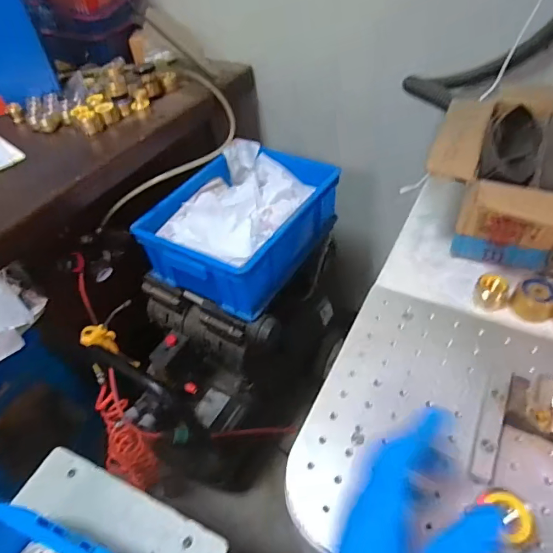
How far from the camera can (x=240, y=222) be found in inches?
33.33

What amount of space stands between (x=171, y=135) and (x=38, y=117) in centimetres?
25.8

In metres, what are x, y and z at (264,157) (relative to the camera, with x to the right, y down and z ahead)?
(-0.025, -0.255, 0.909)

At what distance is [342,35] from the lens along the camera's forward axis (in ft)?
2.793

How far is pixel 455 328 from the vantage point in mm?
454

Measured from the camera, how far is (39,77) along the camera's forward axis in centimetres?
84.7

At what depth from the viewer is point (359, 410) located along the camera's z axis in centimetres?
40.2

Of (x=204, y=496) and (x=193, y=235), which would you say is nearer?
(x=193, y=235)

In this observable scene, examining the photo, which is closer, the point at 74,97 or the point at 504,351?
the point at 504,351

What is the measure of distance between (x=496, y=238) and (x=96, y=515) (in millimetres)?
677

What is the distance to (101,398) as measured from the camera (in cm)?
90.7

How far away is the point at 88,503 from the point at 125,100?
71.2cm

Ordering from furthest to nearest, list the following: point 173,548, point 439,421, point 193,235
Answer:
point 193,235, point 173,548, point 439,421

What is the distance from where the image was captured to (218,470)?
3.073 feet

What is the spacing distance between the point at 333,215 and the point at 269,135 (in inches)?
12.05

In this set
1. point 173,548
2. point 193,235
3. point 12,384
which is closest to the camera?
point 173,548

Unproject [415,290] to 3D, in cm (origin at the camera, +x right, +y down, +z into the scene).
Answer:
(16.1, 1.6, 49.6)

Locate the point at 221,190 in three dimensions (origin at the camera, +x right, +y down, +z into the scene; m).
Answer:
(-0.121, -0.190, 0.933)

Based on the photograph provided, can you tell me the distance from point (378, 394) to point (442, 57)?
62.6cm

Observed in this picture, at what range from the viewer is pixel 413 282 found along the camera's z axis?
505mm

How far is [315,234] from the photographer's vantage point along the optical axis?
85.8 centimetres

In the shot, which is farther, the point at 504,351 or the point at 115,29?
the point at 115,29

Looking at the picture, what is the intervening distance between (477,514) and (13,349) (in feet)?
2.427
